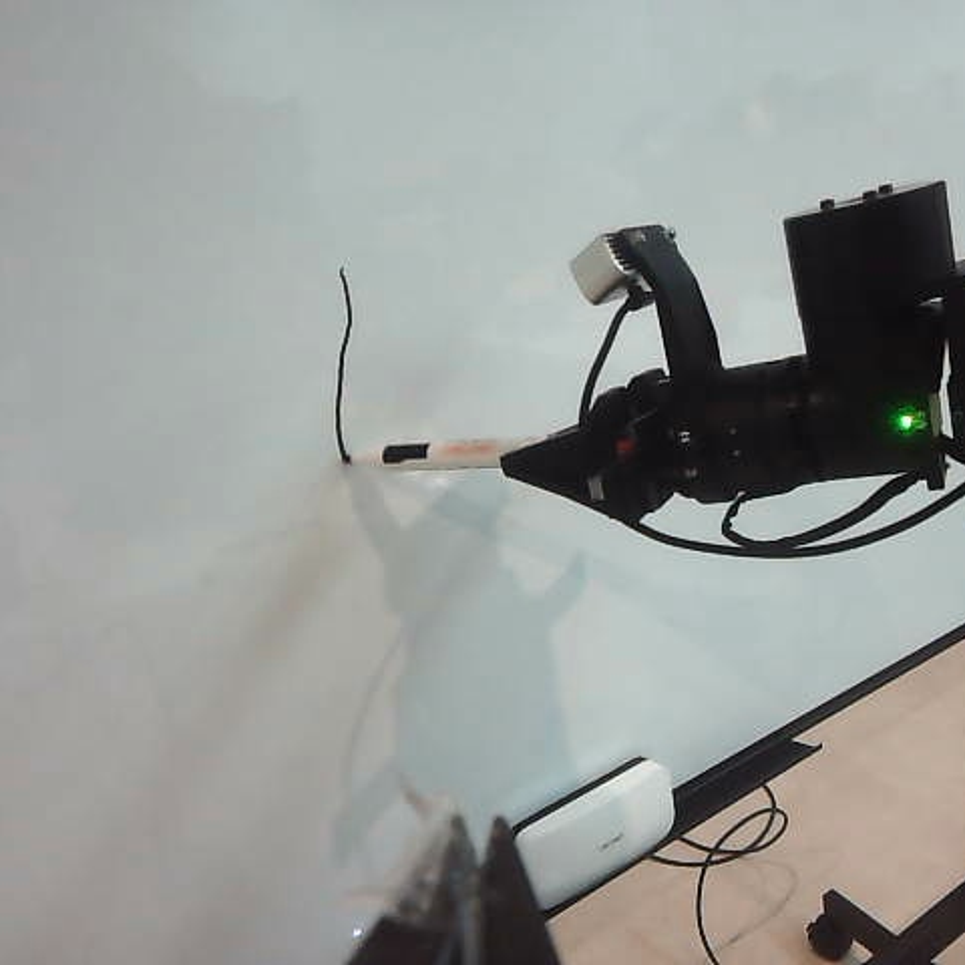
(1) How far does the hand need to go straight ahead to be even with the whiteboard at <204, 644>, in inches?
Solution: 12.7 inches
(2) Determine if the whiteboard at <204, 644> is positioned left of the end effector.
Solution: yes
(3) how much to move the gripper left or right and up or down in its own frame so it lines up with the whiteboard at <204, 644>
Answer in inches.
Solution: 7.3 inches to the left / 9.2 inches down
